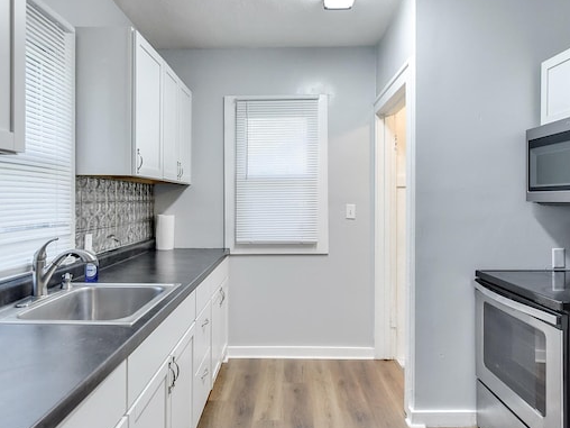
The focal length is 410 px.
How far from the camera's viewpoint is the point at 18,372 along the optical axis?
0.92 metres

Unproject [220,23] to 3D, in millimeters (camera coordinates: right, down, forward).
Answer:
(-448, -1324, 2863)

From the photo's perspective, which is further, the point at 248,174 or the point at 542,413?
the point at 248,174

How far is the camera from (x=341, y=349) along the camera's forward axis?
131 inches

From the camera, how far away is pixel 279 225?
332cm

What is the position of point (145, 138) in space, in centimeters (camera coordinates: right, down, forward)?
(-76, -41, 223)

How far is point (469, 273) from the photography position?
2.30 m

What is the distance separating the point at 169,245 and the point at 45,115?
1603 mm

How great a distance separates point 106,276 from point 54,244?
0.97 feet

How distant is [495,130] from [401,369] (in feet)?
6.06

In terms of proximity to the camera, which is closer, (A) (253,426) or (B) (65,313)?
(B) (65,313)

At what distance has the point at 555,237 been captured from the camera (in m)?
2.29

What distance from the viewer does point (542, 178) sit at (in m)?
2.12

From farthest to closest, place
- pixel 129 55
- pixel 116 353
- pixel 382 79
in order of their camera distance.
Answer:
pixel 382 79 > pixel 129 55 > pixel 116 353

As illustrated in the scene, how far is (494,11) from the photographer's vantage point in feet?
7.50

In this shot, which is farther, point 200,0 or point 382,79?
point 382,79

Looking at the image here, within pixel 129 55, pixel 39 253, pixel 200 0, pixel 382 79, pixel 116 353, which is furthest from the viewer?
pixel 382 79

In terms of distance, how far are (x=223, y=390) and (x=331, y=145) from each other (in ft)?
6.49

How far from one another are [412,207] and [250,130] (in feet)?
5.08

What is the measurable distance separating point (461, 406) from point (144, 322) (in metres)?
1.90

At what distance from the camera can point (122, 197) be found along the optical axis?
2764 mm

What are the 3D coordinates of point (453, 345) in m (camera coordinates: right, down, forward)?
(0.95, 0.74, 2.30)

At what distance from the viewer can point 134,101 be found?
206 centimetres
